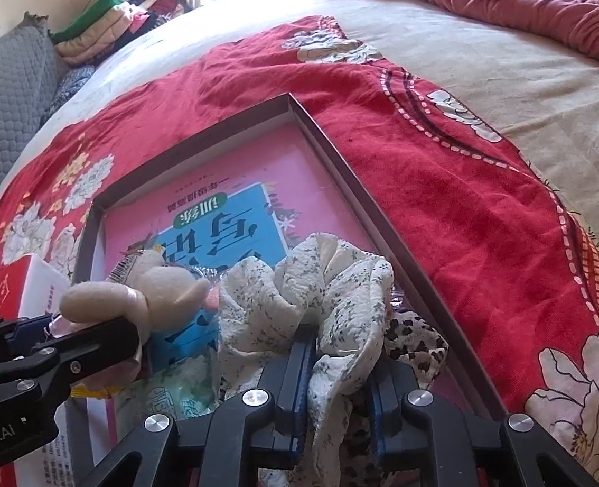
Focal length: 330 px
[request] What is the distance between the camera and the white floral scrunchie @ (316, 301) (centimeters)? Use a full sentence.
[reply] The white floral scrunchie @ (316, 301) sits 11.4 centimeters from the camera.
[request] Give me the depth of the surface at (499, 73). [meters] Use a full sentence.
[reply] Measured from the camera, the surface at (499, 73) is 0.270 meters away.
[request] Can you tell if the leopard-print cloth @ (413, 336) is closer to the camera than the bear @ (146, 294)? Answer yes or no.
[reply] yes
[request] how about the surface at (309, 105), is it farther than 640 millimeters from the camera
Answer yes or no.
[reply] no
